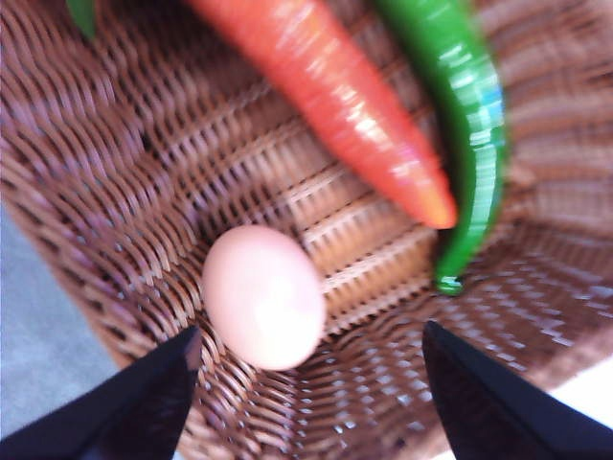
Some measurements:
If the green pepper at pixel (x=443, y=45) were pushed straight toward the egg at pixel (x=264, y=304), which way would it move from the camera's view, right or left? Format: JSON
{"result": "left"}
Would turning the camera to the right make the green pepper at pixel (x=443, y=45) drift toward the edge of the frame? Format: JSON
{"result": "no"}
